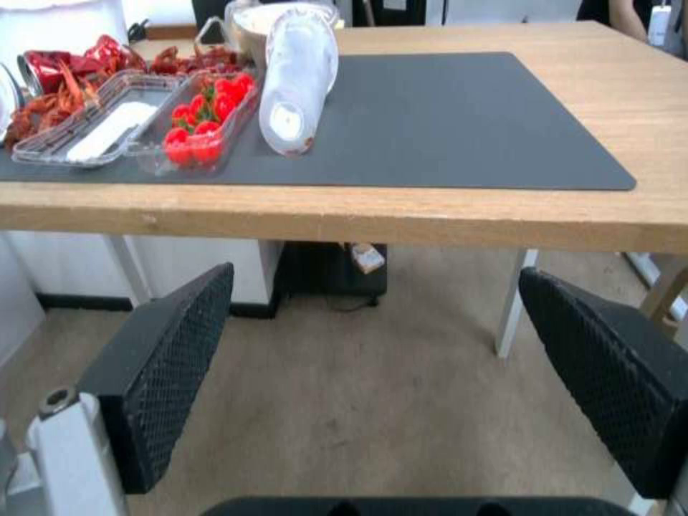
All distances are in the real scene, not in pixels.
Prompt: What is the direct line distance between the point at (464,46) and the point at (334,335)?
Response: Looks like 31 inches.

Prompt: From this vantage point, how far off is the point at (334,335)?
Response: Roughly 47 inches.

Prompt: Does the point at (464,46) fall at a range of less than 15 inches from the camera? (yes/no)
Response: No.

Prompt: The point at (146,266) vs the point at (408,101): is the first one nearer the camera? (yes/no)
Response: No.

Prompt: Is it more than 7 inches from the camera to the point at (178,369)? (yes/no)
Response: No.

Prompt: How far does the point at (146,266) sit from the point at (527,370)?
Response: Straight line: 51 inches.

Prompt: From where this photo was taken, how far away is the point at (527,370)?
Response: Roughly 42 inches from the viewpoint.

